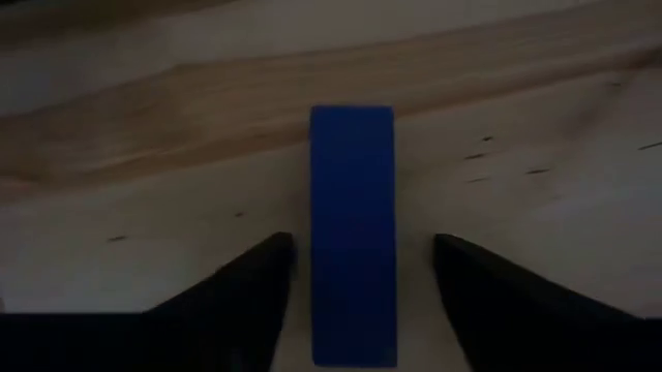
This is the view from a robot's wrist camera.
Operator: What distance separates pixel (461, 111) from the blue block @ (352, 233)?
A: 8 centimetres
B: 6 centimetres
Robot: B: 6 centimetres
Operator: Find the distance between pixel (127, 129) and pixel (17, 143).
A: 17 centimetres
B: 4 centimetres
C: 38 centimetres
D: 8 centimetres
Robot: B: 4 centimetres
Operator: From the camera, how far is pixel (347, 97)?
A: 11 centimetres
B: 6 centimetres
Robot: A: 11 centimetres
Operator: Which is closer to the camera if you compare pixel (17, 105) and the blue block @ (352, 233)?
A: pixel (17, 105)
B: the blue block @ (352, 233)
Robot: B: the blue block @ (352, 233)
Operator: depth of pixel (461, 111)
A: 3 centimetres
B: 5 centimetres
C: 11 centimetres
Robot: C: 11 centimetres
